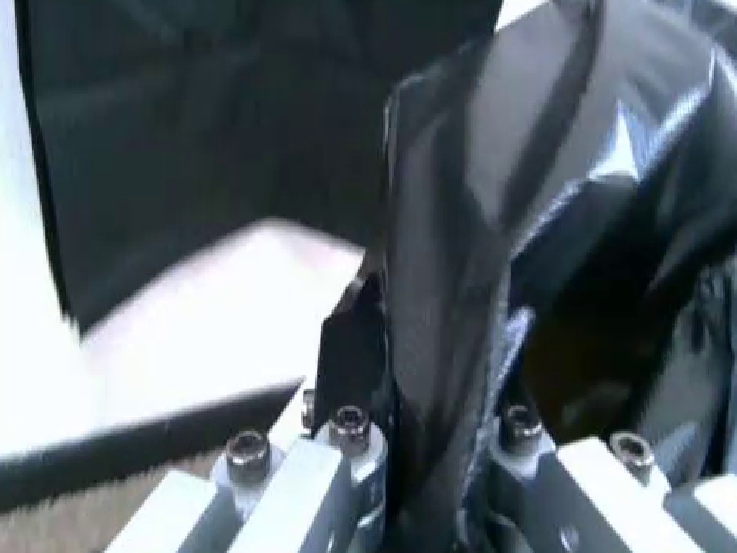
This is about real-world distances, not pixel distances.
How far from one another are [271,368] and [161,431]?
11.3 cm

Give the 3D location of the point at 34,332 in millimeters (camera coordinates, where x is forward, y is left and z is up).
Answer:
(362, 245, -31)

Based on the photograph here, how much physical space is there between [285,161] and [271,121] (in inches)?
1.21

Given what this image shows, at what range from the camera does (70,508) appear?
17.29 inches

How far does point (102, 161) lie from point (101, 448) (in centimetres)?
25.9

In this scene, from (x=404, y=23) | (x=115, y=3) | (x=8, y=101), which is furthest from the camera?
(x=404, y=23)

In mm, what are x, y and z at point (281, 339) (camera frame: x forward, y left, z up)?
(497, 85, -47)

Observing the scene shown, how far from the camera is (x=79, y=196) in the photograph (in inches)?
10.53

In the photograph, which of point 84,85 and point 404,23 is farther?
point 404,23

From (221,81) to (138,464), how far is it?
12.29 inches

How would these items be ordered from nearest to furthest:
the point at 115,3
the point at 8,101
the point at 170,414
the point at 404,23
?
the point at 115,3, the point at 8,101, the point at 404,23, the point at 170,414

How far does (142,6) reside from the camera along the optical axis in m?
0.25

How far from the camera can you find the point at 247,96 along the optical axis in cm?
32.3

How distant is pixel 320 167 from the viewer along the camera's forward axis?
38.2cm

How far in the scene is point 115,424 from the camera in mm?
442

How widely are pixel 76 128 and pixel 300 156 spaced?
155mm

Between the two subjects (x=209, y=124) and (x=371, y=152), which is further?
(x=371, y=152)

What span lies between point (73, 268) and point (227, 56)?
0.13 m

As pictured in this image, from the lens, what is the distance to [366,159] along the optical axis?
38.3 cm

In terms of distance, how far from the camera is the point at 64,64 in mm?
236

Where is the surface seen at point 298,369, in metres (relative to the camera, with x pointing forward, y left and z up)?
(0.534, 0.074, -0.076)

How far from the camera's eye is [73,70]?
0.790 feet
